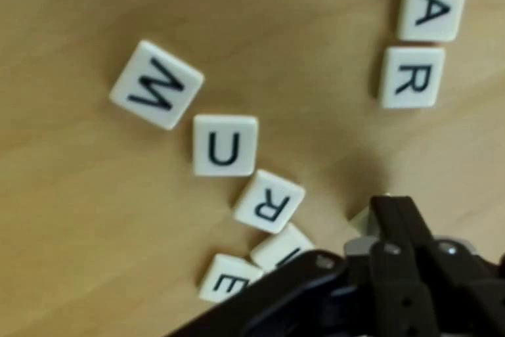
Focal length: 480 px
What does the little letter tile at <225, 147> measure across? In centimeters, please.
1.8 centimeters

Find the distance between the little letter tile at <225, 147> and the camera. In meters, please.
0.141 meters

